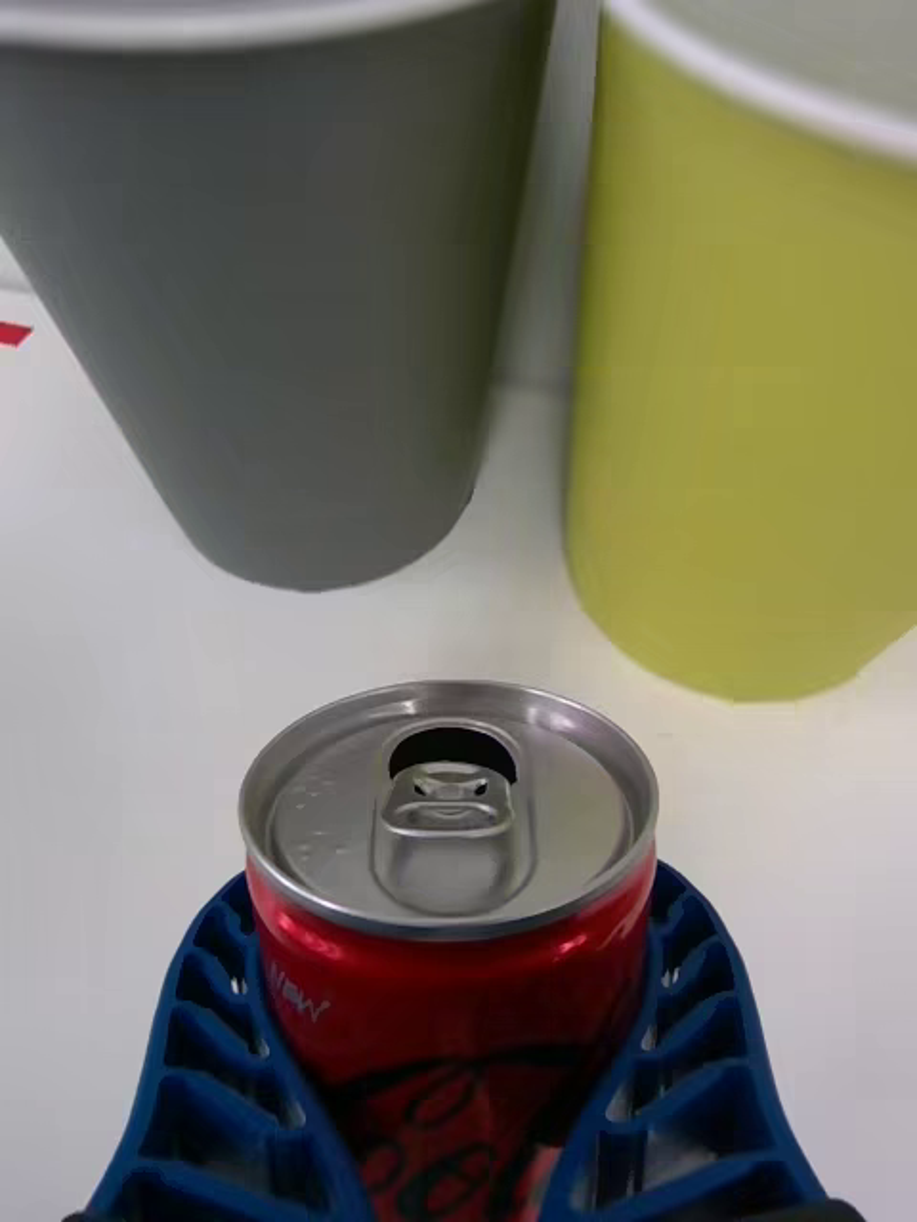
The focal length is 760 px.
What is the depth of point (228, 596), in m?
0.344
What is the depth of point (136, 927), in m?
0.263
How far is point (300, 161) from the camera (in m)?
0.175
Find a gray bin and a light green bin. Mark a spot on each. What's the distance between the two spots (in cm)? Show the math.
Gray bin: pixel (287, 289), depth ≈ 20.5 cm
Light green bin: pixel (747, 384), depth ≈ 18.3 cm
Gap in the image plane ≈ 12.2 cm
Depth gap = 20.5 − 18.3 = 2.2 cm
Distance = √(gap in the image plane² + depth gap²) = √(12.2² + 2.2²) = 12.4 cm
